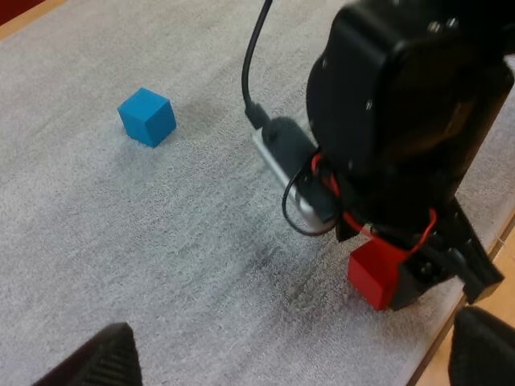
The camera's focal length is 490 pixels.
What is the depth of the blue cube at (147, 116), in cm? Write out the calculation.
Physical size ≈ 5.4 cm
Opposite edges: (130, 98), (166, 135)
Size in the image = √((166 - 130)² + (135 - 98)²) = 52 px
Depth = focal length × physical size / size in the image = 490 × 5.4 / 52 = 50.9 cm
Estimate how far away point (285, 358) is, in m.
0.386
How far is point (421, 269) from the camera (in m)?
0.324
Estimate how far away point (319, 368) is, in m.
0.379
